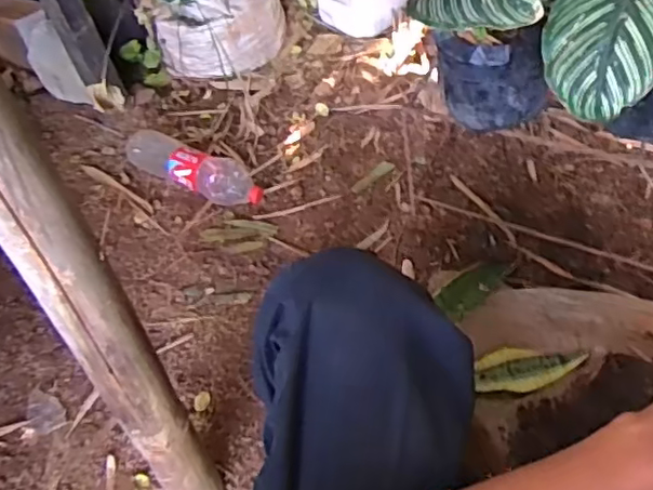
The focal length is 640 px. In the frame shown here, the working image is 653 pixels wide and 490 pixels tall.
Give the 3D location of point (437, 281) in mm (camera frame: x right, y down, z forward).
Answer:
(182, 53, 1071)

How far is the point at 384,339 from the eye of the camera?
44.9 cm

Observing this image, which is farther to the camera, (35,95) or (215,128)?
(35,95)

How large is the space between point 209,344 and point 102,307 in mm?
537

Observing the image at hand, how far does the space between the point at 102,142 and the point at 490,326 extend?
944 millimetres

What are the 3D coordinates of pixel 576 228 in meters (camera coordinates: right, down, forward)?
(0.426, -0.034, 1.093)

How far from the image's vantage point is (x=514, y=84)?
0.822 metres

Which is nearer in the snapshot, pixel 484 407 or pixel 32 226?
pixel 32 226

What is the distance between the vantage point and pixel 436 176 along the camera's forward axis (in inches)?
48.04

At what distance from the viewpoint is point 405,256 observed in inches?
44.10

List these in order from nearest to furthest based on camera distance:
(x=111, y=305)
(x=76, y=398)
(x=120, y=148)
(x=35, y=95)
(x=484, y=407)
(x=111, y=305) < (x=484, y=407) < (x=76, y=398) < (x=120, y=148) < (x=35, y=95)

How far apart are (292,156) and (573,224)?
582 mm

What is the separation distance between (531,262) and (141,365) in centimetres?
65.7

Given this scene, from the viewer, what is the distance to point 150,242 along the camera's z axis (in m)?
1.252

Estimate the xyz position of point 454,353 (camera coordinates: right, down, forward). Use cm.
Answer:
(9.3, 7.5, 48.2)

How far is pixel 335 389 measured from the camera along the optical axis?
0.457 metres

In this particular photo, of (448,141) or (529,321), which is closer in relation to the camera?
(529,321)

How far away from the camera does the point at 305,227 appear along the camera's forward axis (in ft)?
3.971

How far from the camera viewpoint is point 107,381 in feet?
2.091

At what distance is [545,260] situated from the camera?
3.460 ft

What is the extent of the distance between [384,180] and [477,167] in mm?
182

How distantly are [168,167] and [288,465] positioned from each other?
95.3cm

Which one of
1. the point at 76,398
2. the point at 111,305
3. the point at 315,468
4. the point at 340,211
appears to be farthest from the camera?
the point at 340,211
